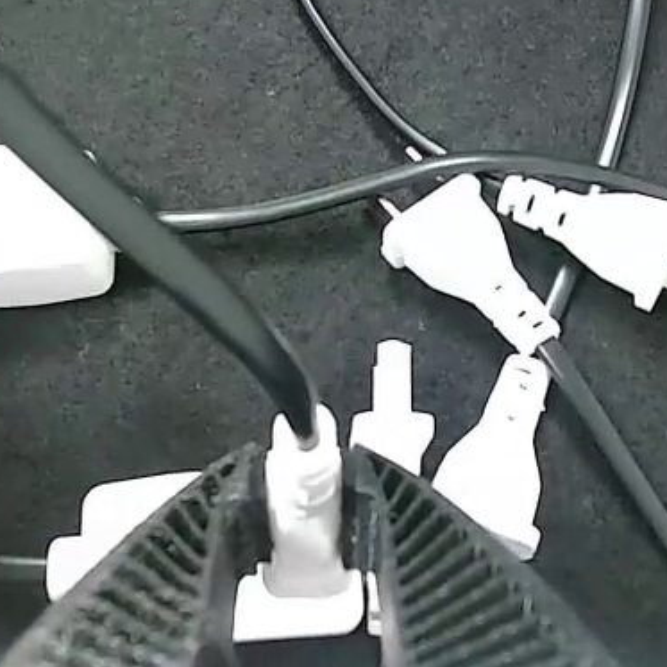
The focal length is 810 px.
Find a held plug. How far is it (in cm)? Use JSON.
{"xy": [299, 531], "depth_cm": 12.1}
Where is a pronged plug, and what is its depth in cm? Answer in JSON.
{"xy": [608, 227], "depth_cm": 16.0}
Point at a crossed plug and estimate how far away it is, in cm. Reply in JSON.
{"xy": [456, 247], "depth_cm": 16.2}
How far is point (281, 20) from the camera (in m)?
0.196
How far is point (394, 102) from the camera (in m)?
0.188
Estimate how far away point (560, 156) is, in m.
0.181
